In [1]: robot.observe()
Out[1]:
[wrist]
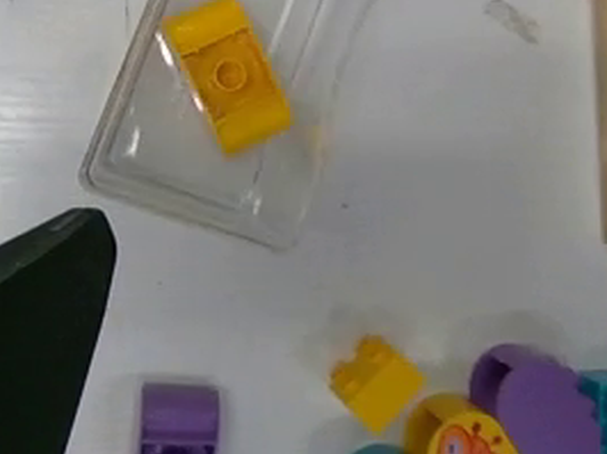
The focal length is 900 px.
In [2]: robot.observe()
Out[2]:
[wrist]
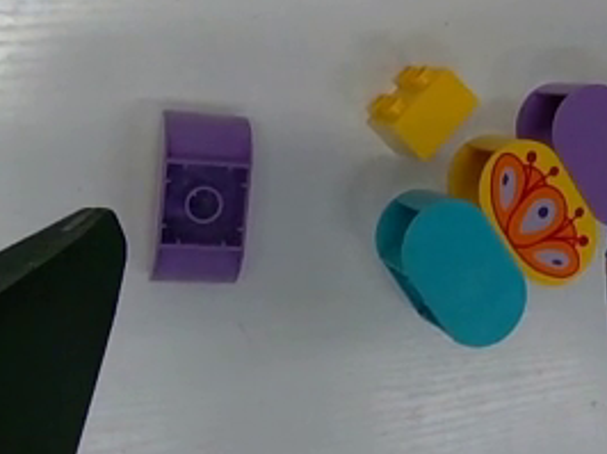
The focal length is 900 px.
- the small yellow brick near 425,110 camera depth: 33.5 centimetres
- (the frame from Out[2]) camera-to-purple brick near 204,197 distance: 32.0 centimetres
